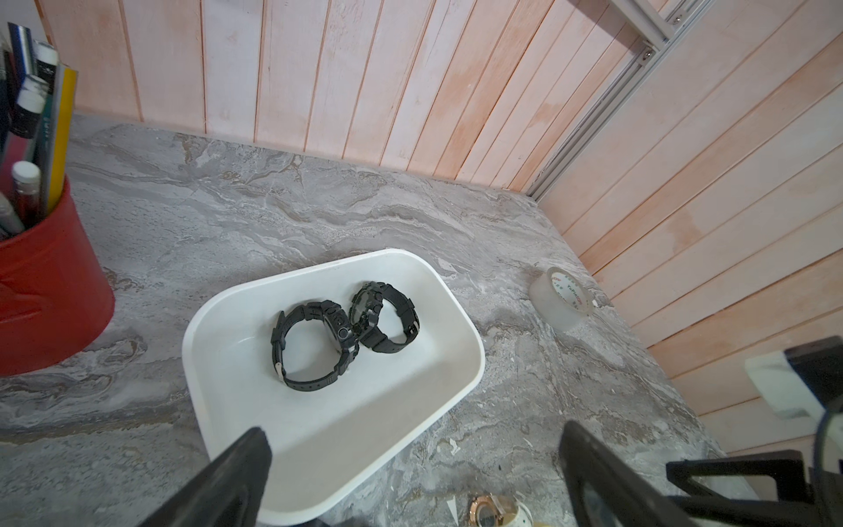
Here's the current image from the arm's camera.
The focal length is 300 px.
Operator: How far back from the lens is the white storage box near (x=318, y=456)?
Robot: Around 24cm.
Operator: Tell me whether the white storage box near (x=318, y=456) sits left of the fingers. Reply YES or NO.
Robot: YES.
